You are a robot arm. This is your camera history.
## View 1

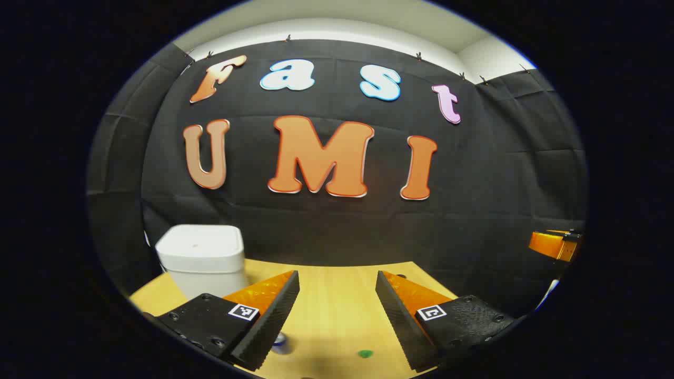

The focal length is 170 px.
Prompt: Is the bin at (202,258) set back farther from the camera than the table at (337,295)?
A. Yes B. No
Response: B

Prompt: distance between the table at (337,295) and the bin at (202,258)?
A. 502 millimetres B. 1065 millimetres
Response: A

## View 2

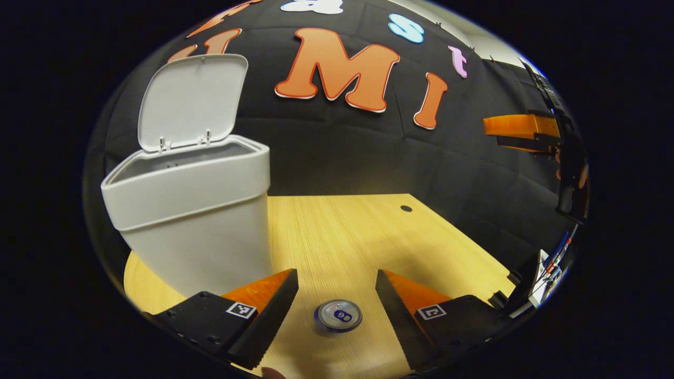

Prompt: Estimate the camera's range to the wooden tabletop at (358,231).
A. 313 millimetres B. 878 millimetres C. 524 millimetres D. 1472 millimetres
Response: C

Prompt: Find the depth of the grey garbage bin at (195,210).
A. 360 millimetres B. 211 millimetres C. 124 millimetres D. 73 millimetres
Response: C

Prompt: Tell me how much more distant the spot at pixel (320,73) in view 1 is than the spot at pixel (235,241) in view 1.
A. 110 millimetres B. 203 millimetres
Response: B

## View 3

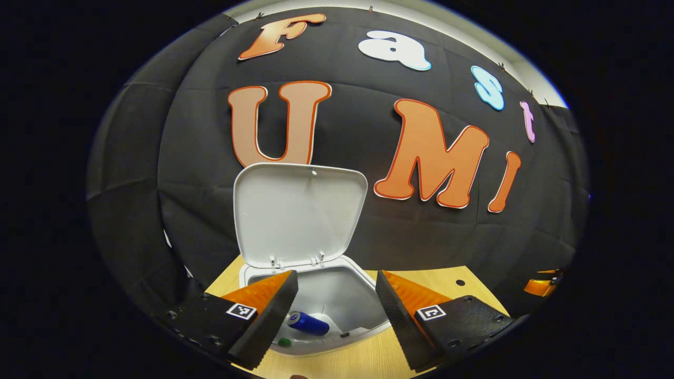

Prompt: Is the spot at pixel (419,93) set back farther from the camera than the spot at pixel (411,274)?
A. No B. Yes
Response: A

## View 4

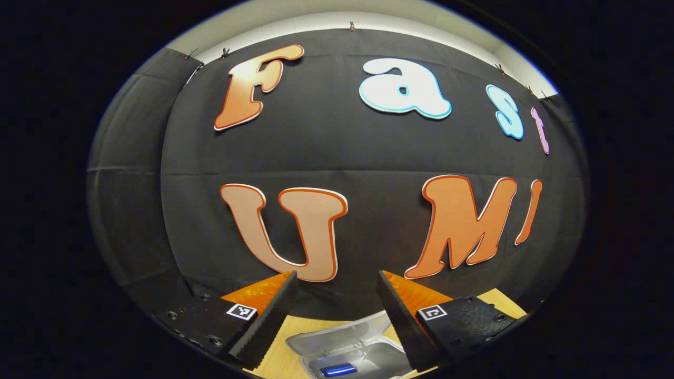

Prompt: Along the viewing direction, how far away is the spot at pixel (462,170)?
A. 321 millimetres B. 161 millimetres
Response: A

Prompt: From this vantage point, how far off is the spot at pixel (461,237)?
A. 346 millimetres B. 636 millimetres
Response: A

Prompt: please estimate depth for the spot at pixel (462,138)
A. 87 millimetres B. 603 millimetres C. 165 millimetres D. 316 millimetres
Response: D

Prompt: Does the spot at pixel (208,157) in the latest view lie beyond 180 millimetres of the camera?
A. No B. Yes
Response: B

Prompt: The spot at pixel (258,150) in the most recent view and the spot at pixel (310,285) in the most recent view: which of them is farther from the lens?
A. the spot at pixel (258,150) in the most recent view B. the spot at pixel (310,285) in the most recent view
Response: B

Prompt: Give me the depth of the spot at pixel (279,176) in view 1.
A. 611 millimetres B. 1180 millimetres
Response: A

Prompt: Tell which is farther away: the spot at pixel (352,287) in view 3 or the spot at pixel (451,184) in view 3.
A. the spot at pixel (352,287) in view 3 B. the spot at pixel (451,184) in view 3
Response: B

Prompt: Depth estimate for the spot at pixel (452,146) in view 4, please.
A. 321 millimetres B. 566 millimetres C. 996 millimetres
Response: A

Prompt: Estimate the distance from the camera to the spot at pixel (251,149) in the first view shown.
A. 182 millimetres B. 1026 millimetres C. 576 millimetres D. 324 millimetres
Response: C

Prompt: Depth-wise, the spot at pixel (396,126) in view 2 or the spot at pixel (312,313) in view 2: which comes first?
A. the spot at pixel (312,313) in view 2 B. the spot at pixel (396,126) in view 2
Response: A

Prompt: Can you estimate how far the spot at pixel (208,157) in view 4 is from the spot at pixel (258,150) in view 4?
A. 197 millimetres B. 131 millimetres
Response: A

